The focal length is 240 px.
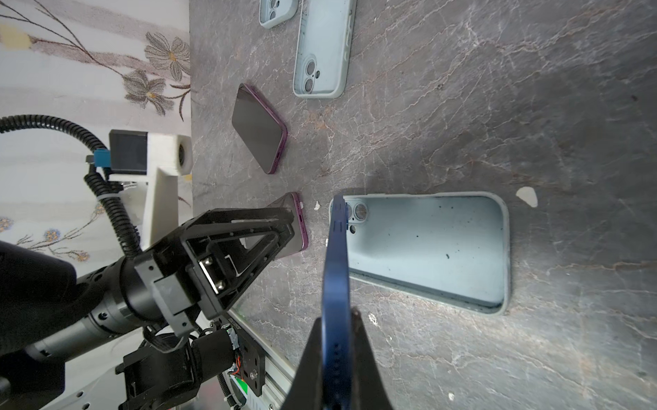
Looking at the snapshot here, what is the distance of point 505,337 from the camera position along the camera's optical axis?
149 mm

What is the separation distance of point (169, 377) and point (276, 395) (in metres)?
0.149

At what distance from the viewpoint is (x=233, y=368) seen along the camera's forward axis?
16.81 inches

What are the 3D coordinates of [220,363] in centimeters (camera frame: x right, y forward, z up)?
(-17.4, 40.1, -24.0)

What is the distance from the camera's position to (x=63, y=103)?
0.499 m

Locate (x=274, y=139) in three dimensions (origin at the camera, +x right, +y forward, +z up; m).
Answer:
(-0.072, 0.319, 0.083)

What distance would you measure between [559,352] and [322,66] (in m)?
0.285

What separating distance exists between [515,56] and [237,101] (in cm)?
36.8

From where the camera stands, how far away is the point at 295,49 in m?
0.289

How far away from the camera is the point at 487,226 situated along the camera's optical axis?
0.500ft

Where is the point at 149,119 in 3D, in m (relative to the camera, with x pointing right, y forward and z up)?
(-0.439, 0.593, 0.199)

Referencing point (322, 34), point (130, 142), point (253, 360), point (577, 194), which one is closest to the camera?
point (577, 194)

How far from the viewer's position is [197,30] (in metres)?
0.551

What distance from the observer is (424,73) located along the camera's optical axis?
0.176 m

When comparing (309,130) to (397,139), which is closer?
(397,139)

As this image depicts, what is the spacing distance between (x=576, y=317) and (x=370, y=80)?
0.686ft

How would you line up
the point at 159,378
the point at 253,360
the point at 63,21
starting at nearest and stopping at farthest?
the point at 159,378
the point at 253,360
the point at 63,21

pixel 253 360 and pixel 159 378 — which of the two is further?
pixel 253 360

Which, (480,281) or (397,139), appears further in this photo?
(397,139)

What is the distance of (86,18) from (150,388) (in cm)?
67.6

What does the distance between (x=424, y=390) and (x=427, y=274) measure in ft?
0.291

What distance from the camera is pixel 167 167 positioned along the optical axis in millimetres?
189

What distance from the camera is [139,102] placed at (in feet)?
1.895
